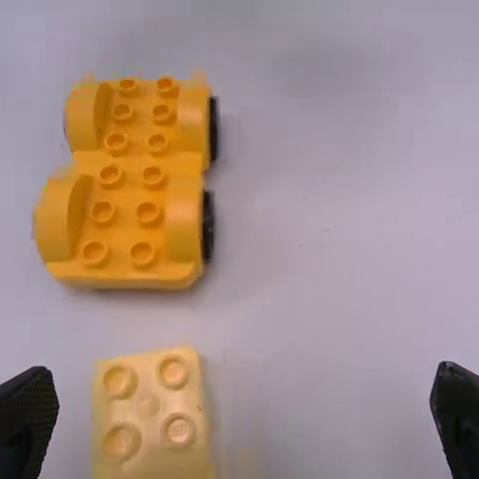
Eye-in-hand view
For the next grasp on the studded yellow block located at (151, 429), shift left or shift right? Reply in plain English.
To bring the tool in line with the studded yellow block located at (151, 429), nudge it left.
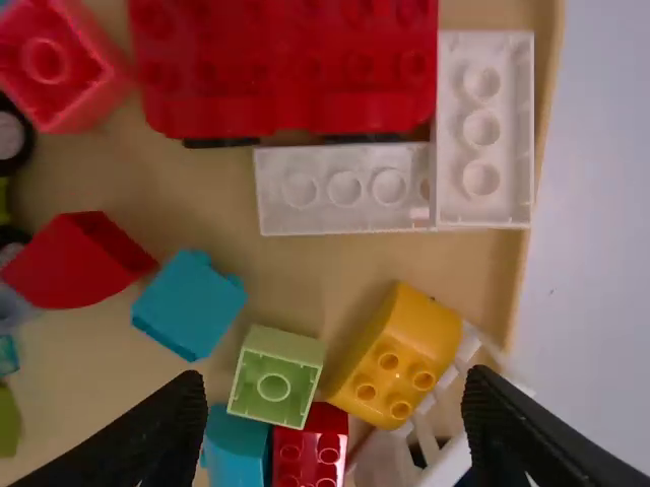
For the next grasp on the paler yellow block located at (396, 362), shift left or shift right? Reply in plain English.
To bring the tool in line with the paler yellow block located at (396, 362), nudge it right.
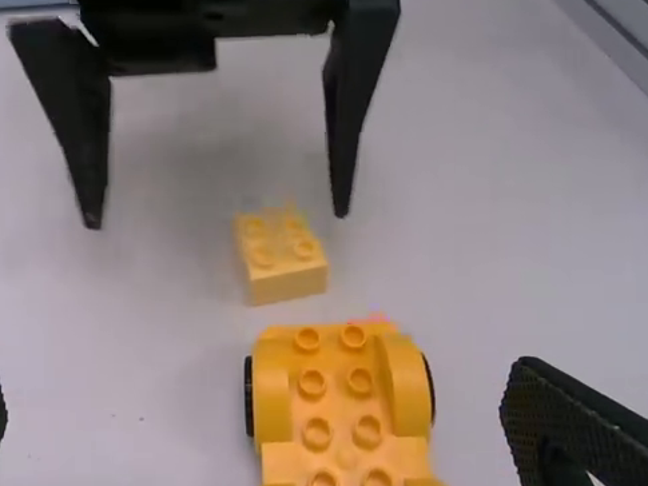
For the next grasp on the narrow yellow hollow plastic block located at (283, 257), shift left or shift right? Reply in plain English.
To bring the tool in line with the narrow yellow hollow plastic block located at (283, 257), nudge it right.
